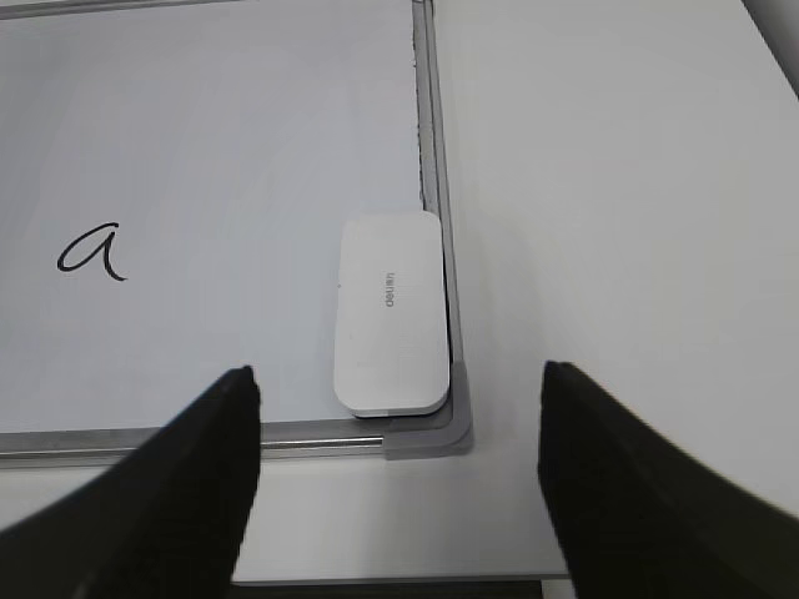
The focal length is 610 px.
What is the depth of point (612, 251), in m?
0.404
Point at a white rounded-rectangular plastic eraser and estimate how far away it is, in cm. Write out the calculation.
Position in the image: (392, 348)
Endpoints: (337, 313), (446, 313)
Size in pixels = 446 - 337 = 109 px
Actual size ≈ 6.3 cm
Depth = focal length × actual size / size in pixels = 610 × 6.3 / 109 = 35.3 cm
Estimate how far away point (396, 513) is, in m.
0.322
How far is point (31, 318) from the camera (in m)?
0.401
